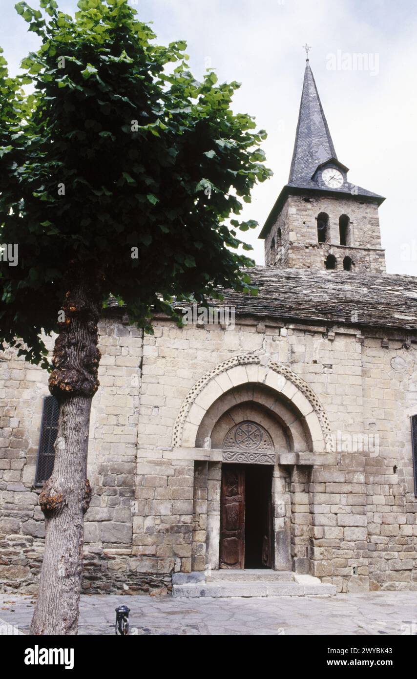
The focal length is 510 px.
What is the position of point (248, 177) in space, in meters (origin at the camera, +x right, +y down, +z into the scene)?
(0.43, -1.76, 5.48)

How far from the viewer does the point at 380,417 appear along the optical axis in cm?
1005

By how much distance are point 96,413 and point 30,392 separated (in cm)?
124

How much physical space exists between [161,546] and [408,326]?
6415 millimetres

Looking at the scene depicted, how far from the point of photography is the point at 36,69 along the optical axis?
15.6ft

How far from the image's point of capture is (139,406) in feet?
29.4

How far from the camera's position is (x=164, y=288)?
599 cm

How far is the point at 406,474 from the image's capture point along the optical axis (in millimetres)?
9867

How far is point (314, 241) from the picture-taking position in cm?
2127

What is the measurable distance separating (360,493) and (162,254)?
6.32m

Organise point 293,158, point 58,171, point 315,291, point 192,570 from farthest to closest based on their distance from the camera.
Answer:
point 293,158 → point 315,291 → point 192,570 → point 58,171

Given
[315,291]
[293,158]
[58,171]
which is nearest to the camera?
[58,171]

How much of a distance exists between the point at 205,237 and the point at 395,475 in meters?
6.75

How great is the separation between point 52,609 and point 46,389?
16.7 ft

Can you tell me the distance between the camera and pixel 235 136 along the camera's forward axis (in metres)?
5.44

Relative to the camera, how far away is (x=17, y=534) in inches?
330

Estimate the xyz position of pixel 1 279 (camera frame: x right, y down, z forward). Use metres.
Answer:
(-2.35, -0.68, 5.73)

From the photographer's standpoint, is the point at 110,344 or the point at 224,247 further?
the point at 110,344

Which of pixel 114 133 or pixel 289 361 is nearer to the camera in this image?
pixel 114 133

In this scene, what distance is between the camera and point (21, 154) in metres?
5.19

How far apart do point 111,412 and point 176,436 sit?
122 cm

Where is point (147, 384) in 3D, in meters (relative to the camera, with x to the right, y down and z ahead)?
(-1.10, 0.81, 9.07)
